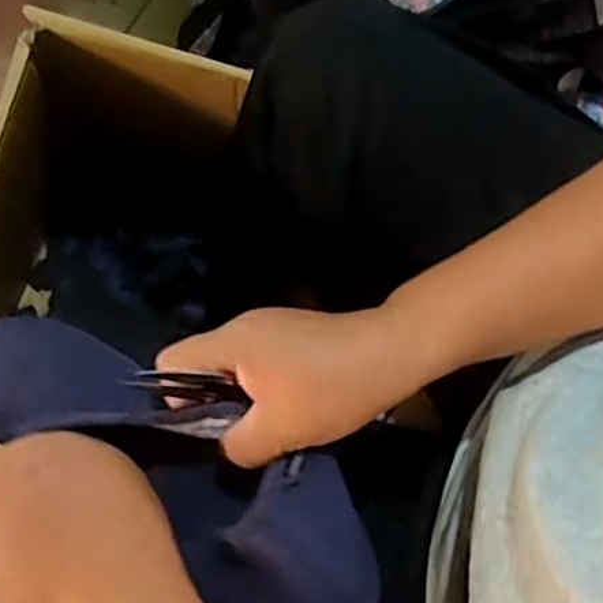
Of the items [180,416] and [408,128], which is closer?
[180,416]

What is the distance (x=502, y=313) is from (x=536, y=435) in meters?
0.06

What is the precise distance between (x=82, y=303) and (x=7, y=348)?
0.48m

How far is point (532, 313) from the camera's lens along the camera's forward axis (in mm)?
390

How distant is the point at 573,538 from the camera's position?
0.33 metres

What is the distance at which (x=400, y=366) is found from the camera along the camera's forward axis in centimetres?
38.8

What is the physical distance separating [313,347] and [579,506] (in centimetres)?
13.2

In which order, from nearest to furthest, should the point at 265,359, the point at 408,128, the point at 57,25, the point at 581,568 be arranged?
the point at 581,568, the point at 265,359, the point at 408,128, the point at 57,25

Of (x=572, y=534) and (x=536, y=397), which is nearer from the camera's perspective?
(x=572, y=534)

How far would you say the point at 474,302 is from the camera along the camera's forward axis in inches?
15.17

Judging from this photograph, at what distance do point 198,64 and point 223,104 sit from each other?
4.1 cm

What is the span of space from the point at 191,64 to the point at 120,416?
34.2 centimetres

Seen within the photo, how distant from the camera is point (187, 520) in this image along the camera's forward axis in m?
0.42

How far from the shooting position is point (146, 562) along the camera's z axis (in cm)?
38.4

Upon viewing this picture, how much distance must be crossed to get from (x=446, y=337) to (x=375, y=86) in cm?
17.7

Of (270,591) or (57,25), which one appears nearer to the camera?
(270,591)

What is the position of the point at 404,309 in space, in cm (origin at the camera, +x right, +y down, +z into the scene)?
(5.1, 0.3, 39.4)

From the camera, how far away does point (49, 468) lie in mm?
391

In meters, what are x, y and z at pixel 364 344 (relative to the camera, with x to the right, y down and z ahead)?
(0.030, 0.020, 0.389)

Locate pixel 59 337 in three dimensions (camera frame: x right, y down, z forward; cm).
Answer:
(-13.3, 1.9, 43.7)

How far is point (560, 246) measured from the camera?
376mm

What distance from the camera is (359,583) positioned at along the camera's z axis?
0.38m

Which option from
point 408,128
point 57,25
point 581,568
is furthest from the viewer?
point 57,25
